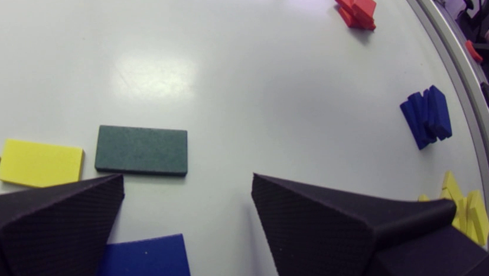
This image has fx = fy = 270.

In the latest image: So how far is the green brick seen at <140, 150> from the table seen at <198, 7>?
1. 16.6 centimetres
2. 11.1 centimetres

2

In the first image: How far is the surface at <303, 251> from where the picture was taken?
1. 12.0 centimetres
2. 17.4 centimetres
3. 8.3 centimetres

3

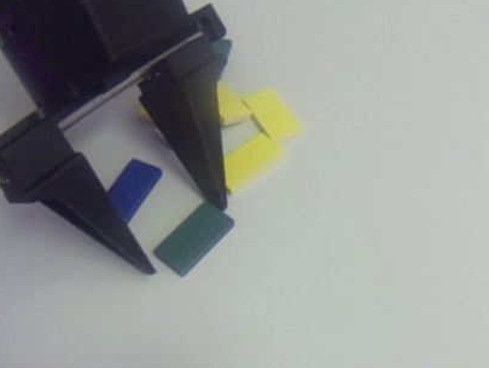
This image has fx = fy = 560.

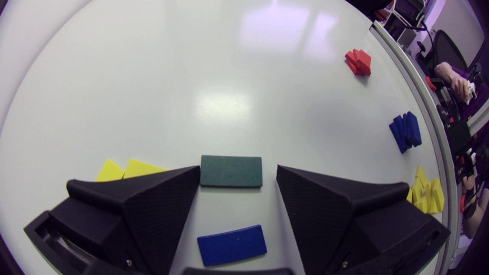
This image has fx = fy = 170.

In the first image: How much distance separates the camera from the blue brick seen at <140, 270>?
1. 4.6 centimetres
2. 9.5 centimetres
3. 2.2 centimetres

2

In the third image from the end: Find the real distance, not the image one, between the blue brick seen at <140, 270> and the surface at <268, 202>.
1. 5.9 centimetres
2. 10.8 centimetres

1

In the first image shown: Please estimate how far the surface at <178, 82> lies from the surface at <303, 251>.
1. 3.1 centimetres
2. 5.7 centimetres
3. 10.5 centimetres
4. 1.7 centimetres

3

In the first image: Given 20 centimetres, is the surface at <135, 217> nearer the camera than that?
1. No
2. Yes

2

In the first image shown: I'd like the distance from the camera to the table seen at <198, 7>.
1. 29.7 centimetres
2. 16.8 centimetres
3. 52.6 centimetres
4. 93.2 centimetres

2

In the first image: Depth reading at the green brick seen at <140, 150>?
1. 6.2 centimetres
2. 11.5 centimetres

2

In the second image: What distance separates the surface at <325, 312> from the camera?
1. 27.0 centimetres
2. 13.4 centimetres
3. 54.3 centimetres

1

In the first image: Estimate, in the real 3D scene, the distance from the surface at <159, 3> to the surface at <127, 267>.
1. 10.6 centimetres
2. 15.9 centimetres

2

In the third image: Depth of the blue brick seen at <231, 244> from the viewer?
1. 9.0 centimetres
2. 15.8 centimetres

1

